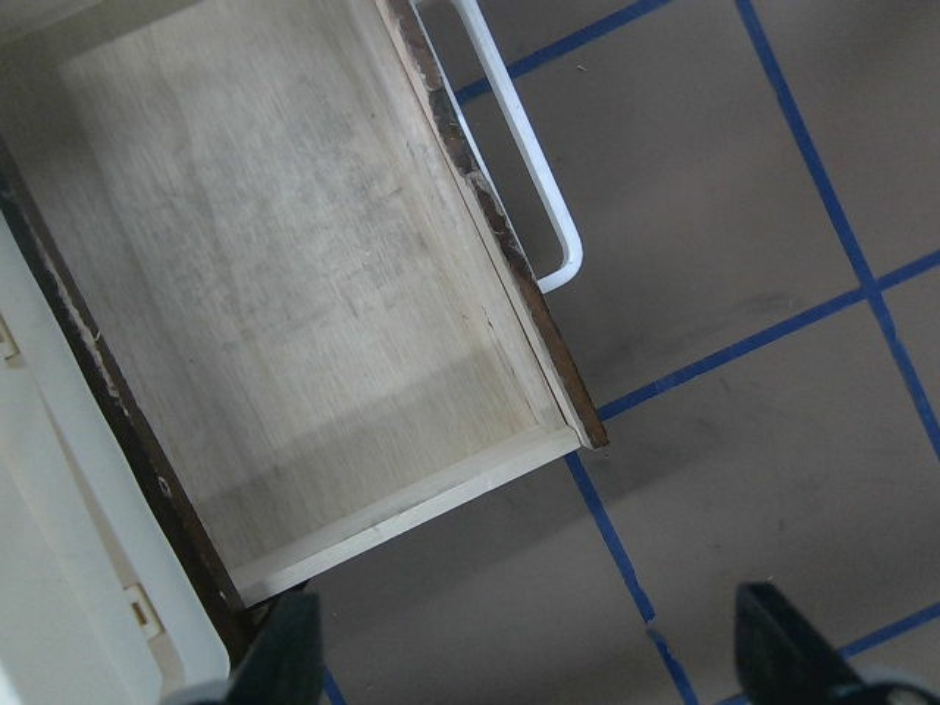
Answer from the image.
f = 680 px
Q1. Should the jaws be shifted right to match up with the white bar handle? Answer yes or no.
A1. Yes

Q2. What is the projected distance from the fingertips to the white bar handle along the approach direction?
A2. ~191 millimetres

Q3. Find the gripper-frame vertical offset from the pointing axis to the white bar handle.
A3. 89 millimetres up

